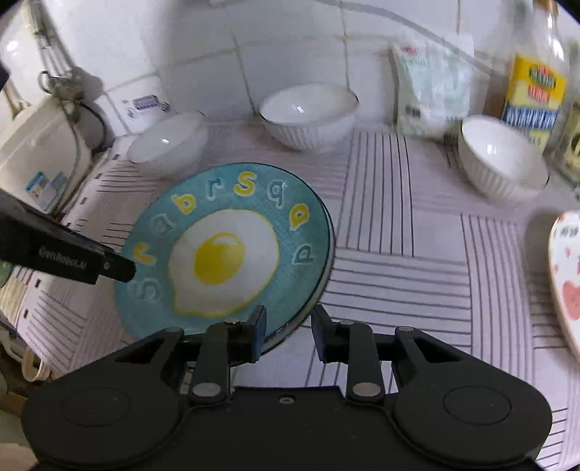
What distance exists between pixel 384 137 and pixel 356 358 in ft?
1.065

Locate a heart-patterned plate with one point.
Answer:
[566,283]

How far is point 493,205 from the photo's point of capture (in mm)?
230

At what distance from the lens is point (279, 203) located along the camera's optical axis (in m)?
0.222

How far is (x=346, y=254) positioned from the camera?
0.230 metres

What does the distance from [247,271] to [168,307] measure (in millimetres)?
74

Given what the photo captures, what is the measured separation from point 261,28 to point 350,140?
20.1cm

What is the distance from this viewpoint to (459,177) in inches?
10.20

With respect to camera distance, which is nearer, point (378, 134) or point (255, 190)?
point (255, 190)

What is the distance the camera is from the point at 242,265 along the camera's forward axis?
215mm

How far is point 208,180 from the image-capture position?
247 mm

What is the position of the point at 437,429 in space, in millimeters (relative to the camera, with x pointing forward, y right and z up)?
(39, 31, -36)

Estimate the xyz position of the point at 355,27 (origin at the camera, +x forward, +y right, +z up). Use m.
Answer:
(0.239, 0.087, 0.282)

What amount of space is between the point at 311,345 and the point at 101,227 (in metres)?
0.331

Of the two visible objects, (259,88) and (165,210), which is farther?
(259,88)

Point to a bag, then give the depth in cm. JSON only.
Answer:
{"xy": [431, 91], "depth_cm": 23.9}

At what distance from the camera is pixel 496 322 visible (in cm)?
16.8

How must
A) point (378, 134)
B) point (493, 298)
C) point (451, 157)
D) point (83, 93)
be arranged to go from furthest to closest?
point (83, 93) > point (378, 134) > point (451, 157) > point (493, 298)

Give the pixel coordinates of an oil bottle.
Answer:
(537, 91)

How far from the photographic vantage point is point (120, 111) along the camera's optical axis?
0.419m
